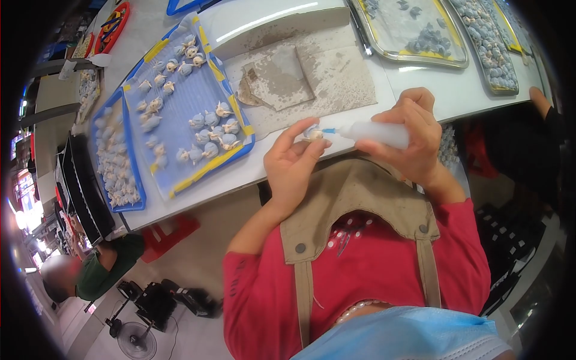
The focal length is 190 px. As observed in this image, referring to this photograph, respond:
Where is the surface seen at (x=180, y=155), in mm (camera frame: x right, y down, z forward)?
(-210, -59, 300)

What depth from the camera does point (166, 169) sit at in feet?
1.073

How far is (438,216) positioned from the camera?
21.2 centimetres

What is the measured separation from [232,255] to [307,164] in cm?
22.9

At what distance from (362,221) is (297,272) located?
10.6 cm

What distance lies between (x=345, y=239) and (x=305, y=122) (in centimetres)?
15.9

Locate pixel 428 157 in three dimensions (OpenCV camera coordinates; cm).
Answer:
(14.2, -3.0, 15.3)

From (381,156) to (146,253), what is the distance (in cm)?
139.0

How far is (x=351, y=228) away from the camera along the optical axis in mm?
229

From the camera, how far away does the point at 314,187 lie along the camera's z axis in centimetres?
27.5

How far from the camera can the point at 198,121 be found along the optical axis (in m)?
0.277

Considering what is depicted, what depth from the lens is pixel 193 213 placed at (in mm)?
1276

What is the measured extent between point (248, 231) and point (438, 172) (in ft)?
1.042

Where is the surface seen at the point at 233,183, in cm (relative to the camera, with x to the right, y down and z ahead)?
(-11.0, -0.6, 34.2)

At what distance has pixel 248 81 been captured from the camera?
0.880 feet

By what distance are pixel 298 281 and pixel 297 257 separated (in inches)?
1.28

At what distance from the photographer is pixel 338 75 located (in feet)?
0.840

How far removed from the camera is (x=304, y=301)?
6.81 inches
